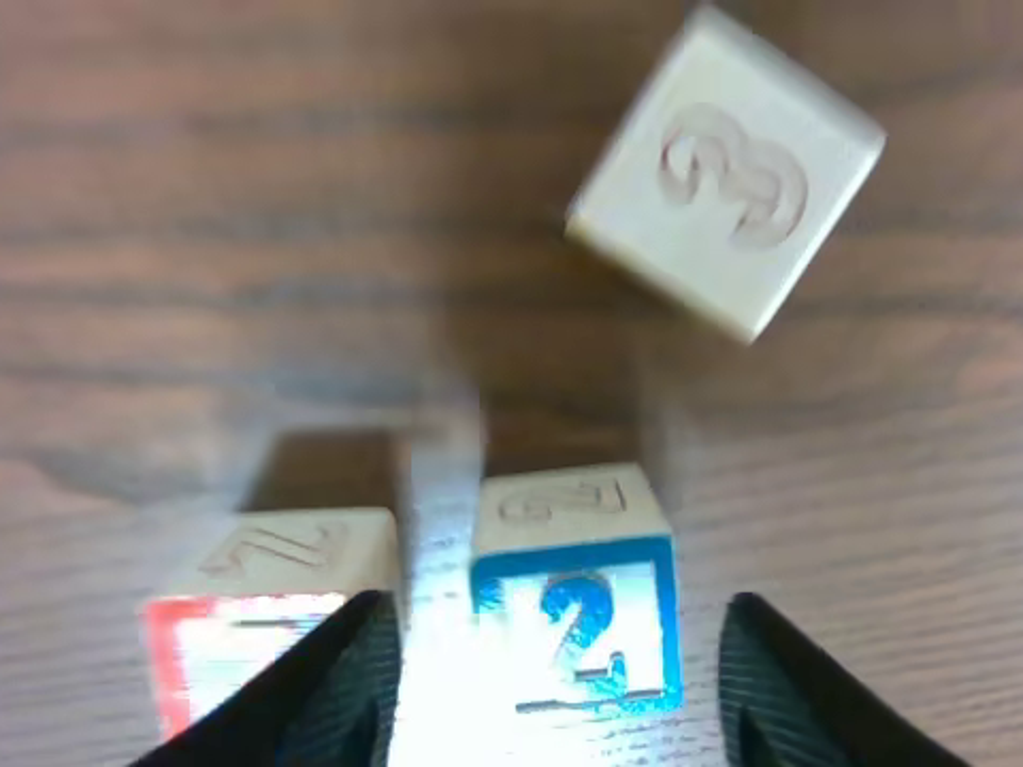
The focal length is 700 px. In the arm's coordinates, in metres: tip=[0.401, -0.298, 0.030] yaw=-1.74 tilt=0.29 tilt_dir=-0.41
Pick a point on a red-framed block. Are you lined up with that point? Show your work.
Red-framed block: at (271, 608)
Going straight down, the gripper lands at: (546, 624)
Gap right in the image: about -0.039 m
Gap up in the image: about 0.001 m
Image right, in the arm's axes = (cos(yaw), sin(yaw)) = (cos(-1.74), sin(-1.74)) = (-0.168, -0.986)
Image up, in the arm's axes = (-sin(yaw), cos(yaw)) = (0.986, -0.168)
Move = gap right * image right + gap up * image up = -0.039 * (-0.168, -0.986) + 0.001 * (0.986, -0.168) = (0.008, 0.038) m
New position = tip + move = (0.401, -0.298) + (0.008, 0.038) = (0.409, -0.260) m
Distance to move = sqrt(0.008^2 + 0.038^2) = 0.039 m
Lined up (within 0.02 m)? 0.039 >= 0.02, so no
